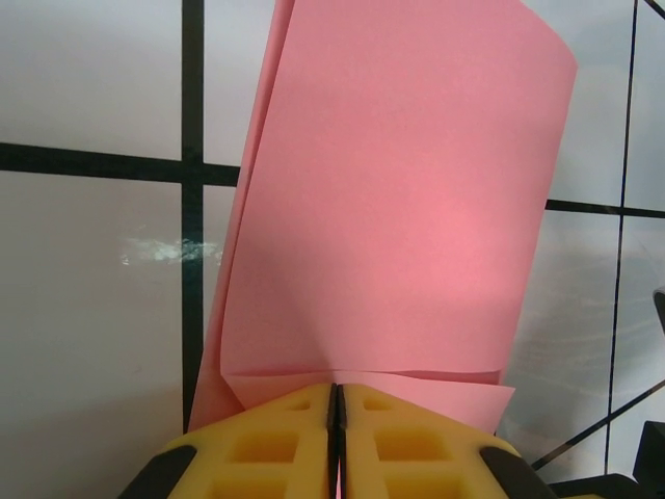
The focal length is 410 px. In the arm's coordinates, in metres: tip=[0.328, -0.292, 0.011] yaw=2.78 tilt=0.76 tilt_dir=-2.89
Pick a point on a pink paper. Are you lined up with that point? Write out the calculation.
Pink paper: pixel (402, 171)
Spot straight below the gripper: (330, 398)
Gap right in the image ≈ 0.021 m
Gap up in the image ≈ 0.054 m
Image right, in the arm's axes = (cos(yaw), sin(yaw)) = (cos(2.78), sin(2.78)) = (-0.935, 0.354)
Image up, in the arm's axes = (-sin(yaw), cos(yaw)) = (-0.354, -0.935)
Move = gap right × image right + gap up × image up = 0.021 × (-0.935, 0.354) + 0.054 × (-0.354, -0.935) = (-0.039, -0.043) m
New position = tip + move = (0.328, -0.292) + (-0.039, -0.043) = (0.289, -0.335) m
Length of the move = √((-0.039)² + (-0.043)²) = 0.058 m
Lined up (within 0.02 m)? 0.058 ≥ 0.02, so no
